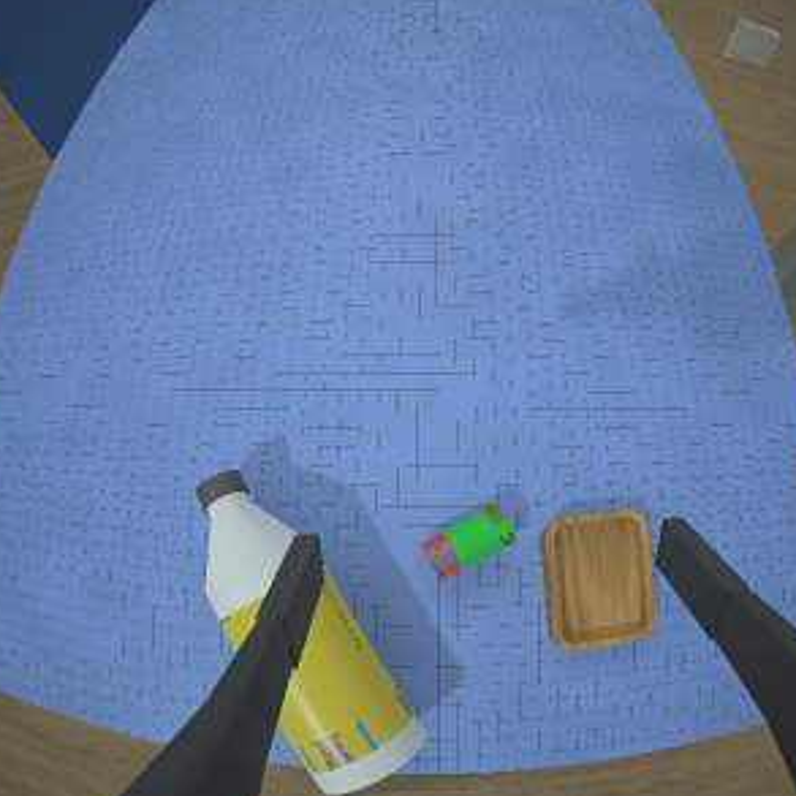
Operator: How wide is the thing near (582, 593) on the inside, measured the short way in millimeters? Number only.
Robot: 57
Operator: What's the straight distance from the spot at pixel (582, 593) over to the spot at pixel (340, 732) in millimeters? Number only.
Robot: 164
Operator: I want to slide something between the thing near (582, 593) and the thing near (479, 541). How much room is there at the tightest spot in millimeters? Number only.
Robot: 18
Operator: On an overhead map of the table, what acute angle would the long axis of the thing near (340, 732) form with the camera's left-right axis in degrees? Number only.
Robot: 61
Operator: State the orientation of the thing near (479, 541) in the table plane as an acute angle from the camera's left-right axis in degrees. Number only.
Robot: 27
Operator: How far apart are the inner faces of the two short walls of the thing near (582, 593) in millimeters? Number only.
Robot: 73
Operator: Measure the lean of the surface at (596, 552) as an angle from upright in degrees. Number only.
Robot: 90
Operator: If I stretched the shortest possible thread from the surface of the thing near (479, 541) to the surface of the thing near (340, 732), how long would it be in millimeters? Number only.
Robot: 53
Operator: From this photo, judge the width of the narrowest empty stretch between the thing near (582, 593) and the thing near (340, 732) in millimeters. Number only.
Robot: 91
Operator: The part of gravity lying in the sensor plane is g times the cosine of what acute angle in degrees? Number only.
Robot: 72
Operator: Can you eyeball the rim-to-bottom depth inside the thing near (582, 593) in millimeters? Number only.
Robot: 10
